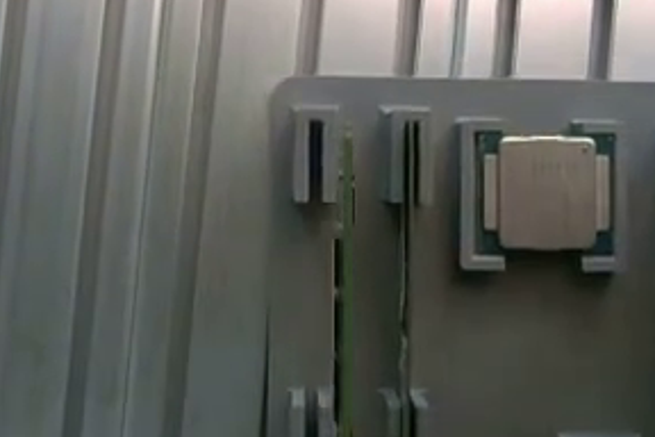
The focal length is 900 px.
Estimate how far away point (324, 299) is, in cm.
35.3
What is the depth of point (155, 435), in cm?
35.8
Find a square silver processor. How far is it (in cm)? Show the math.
Location: (546, 187)
Edge pixels: (549, 137), (549, 249)
Apparent size = 249 − 137 = 112 px
Real size ≈ 4.3 cm
Distance from the camera = focal length × real size ÷ apparent size = 900 × 4.3 ÷ 112 = 34.6 cm
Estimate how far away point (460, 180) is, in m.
0.348
